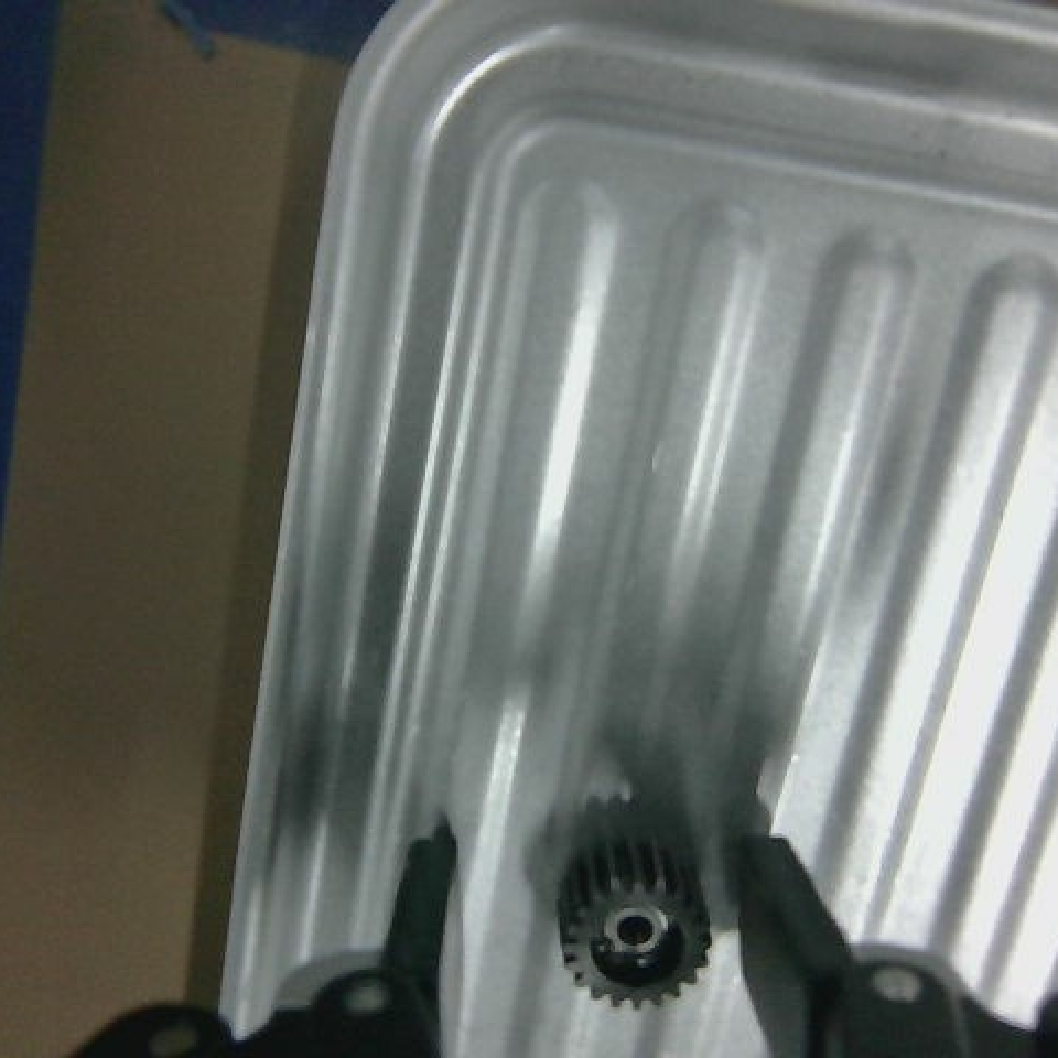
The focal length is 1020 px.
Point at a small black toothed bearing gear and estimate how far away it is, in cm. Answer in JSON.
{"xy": [633, 920], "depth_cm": 14.5}
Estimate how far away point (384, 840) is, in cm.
15.0
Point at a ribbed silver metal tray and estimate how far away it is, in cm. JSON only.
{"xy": [761, 439], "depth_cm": 13.7}
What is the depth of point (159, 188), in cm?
13.4
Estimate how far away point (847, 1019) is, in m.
0.105
